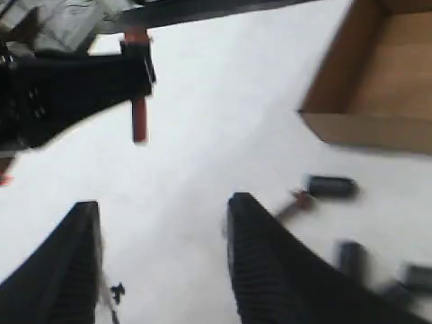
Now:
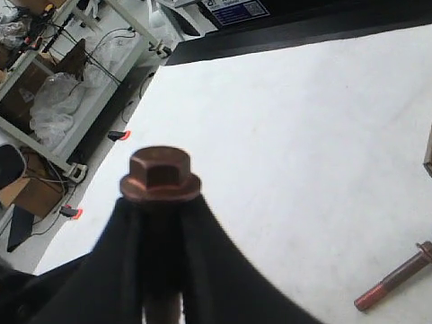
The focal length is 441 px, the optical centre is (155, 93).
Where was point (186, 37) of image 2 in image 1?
[134, 6]
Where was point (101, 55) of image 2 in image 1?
[54, 24]
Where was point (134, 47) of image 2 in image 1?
[88, 16]
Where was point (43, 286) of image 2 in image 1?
moved
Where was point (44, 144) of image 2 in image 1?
out of view
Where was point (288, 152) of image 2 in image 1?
[206, 113]
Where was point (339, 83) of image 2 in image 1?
[257, 51]
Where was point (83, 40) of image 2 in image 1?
[35, 8]
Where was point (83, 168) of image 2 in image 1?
hidden
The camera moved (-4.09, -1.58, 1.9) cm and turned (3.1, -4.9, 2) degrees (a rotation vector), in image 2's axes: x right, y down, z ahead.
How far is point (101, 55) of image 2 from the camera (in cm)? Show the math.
Same point in image 1: (54, 24)
Lens distortion: small
Corrected for the turn = (54, 24) rotated by (-3.1, 4.9, -2) degrees = (92, 52)
Disparity in x = 92 − 101 = -9 px, too small to triangulate
Depth by eye ≈ 225.8 cm
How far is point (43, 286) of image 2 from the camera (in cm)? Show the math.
Same point in image 1: it moved, so can't triangulate
Depth by eye ≈ 23.5 cm
